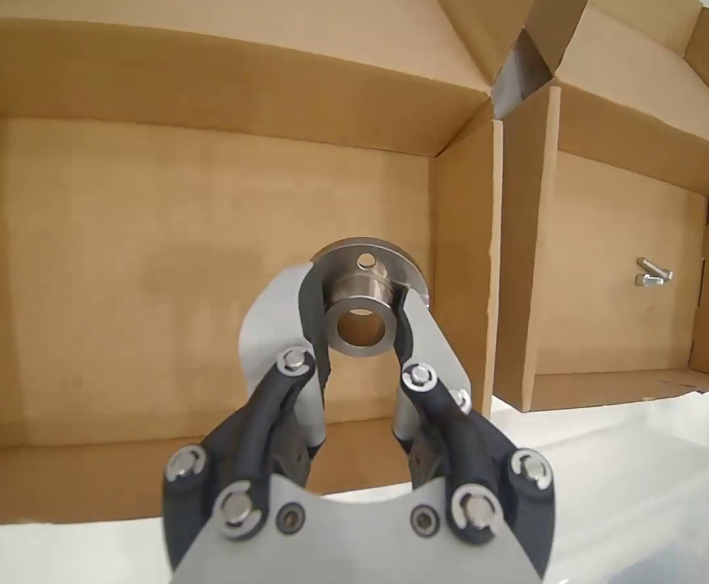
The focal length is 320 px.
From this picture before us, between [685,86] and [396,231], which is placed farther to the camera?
[685,86]

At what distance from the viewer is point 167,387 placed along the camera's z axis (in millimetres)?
202

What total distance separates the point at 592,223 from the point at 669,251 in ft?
0.394

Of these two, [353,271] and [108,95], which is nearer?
[353,271]

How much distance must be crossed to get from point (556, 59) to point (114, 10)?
242 millimetres

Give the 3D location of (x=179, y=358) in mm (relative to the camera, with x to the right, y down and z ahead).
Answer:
(-114, 43, 203)

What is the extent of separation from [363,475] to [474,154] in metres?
0.209

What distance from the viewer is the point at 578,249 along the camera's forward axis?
0.931 feet

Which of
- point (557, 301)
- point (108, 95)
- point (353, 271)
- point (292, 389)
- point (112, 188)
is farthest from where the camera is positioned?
point (557, 301)

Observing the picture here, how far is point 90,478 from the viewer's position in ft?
0.554

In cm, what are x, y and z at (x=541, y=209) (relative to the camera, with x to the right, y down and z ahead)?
(11.6, -5.1, 19.3)

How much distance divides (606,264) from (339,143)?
0.901 feet

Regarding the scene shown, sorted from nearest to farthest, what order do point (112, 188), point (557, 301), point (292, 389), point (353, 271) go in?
1. point (292, 389)
2. point (353, 271)
3. point (112, 188)
4. point (557, 301)

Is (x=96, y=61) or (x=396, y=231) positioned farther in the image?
(x=396, y=231)

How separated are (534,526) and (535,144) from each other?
0.701 ft

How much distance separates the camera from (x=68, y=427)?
187mm

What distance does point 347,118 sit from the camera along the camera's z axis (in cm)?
19.3

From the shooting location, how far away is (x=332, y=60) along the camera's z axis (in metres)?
0.154

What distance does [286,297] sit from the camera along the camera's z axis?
0.107m

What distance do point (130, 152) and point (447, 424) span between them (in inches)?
8.94

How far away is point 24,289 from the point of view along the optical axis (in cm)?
17.7

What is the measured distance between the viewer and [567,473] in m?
0.305

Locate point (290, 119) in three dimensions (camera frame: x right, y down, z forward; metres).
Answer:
(-0.039, -0.105, 0.192)
